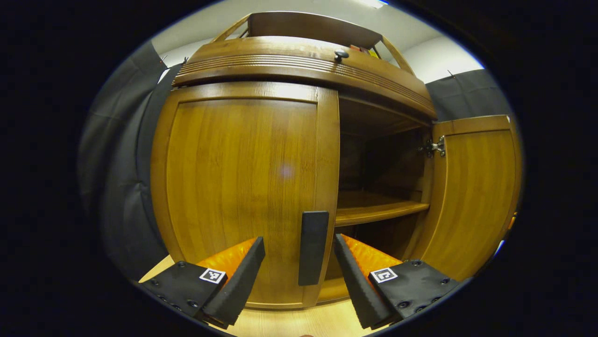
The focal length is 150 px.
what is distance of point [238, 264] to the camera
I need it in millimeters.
About 82 millimeters from the camera.

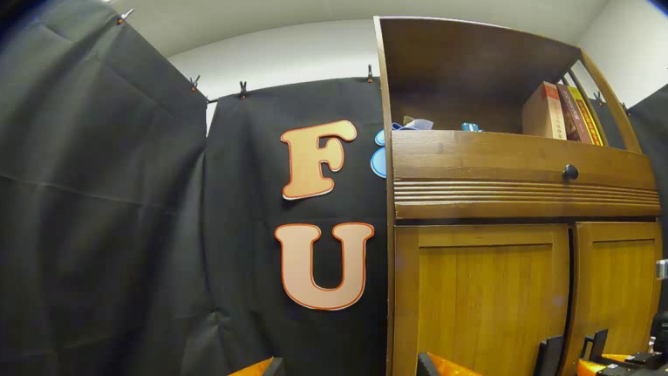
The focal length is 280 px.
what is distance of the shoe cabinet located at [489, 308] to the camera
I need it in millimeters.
About 295 millimeters from the camera.

